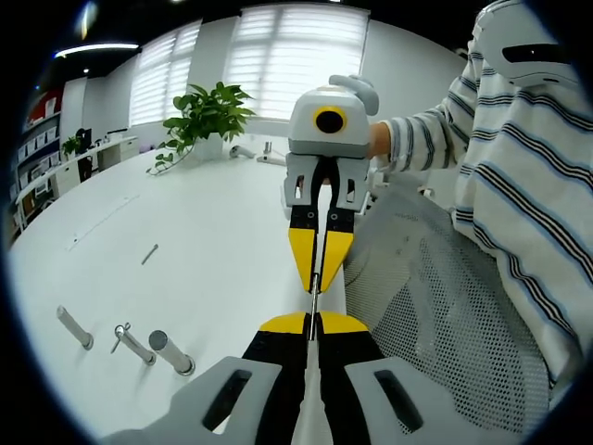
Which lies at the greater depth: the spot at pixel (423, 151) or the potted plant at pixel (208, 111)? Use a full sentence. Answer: Ranking the spot at pixel (423, 151) and the potted plant at pixel (208, 111) by depth, the farther comes out as the potted plant at pixel (208, 111).
